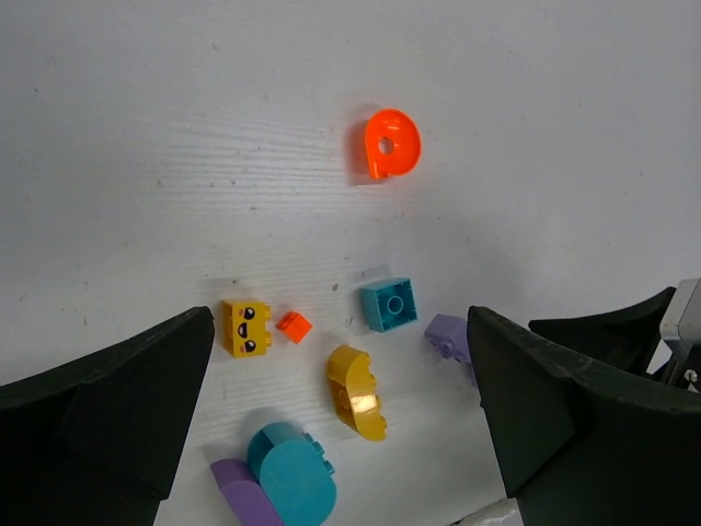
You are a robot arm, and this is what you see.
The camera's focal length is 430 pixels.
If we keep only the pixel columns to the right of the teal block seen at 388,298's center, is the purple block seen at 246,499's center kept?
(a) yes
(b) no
b
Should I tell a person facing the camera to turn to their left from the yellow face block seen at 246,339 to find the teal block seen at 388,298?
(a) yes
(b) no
a
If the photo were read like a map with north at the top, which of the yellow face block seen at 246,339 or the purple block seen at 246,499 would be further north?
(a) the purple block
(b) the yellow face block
b
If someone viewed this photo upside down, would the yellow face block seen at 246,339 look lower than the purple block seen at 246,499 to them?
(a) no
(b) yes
b
